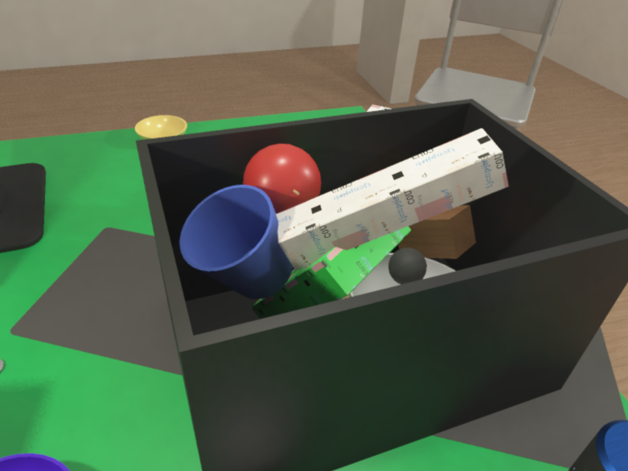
The distance from the camera to the bowl seen at [161, 127] is 0.938 meters.
The distance from the box seen at [392, 198] to the bowl seen at [161, 127] is 0.660 meters.
Taking depth into account, the cup seen at [233, 237] and the block seen at [442, 234] are 0.231 meters apart.
The estimated depth of the surface at [21, 190] from the camera is 0.757 meters.
Comparing the block seen at [442, 234] and the box seen at [392, 198], the more distant object is the block.
